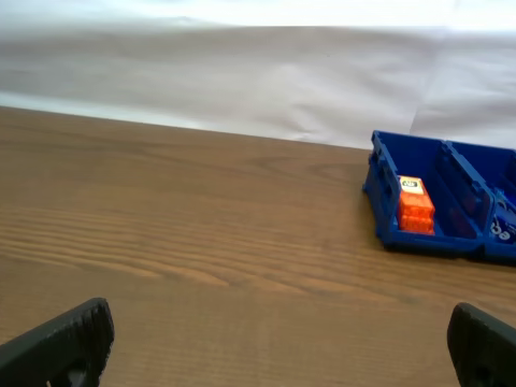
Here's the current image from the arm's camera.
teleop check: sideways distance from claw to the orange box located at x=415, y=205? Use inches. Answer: right by 5.6
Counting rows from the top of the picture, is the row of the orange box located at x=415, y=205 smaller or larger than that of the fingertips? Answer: smaller
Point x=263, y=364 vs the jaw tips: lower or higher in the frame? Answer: lower
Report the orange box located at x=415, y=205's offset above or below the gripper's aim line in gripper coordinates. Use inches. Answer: down by 4.5
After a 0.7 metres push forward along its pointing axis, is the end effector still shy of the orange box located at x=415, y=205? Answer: no
